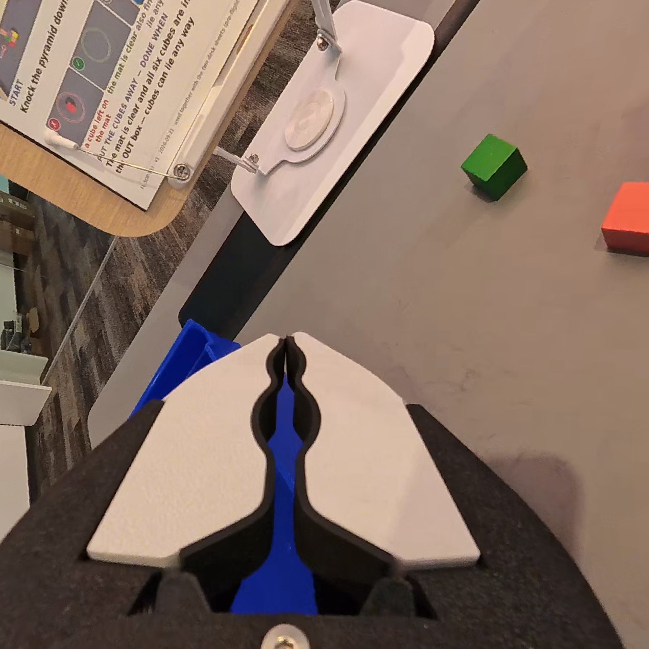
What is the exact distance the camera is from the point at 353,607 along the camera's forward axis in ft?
0.884

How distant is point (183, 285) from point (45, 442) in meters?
3.005

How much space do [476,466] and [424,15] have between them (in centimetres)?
42.9

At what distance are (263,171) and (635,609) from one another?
0.463 metres

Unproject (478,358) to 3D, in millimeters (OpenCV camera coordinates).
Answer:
(99, 24, 278)

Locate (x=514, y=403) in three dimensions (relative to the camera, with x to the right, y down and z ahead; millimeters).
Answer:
(114, 50, 258)

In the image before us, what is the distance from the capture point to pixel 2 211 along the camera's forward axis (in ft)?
14.057

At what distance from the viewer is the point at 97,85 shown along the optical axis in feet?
0.924

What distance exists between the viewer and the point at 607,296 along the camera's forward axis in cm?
24.5

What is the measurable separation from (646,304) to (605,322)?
0.063 ft

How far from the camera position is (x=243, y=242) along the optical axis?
1.563ft

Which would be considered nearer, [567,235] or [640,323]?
[640,323]

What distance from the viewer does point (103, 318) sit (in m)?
2.542

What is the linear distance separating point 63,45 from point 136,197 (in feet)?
0.316

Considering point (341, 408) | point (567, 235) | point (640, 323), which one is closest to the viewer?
point (341, 408)

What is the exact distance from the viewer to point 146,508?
0.066 meters

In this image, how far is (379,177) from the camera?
1.229ft

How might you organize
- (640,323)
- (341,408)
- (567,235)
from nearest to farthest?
(341,408) → (640,323) → (567,235)

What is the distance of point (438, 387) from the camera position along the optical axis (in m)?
0.289

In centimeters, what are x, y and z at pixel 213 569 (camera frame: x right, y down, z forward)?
(-1.9, 4.1, 6.3)

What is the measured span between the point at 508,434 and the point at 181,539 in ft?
0.778

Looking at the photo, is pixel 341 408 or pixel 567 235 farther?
pixel 567 235
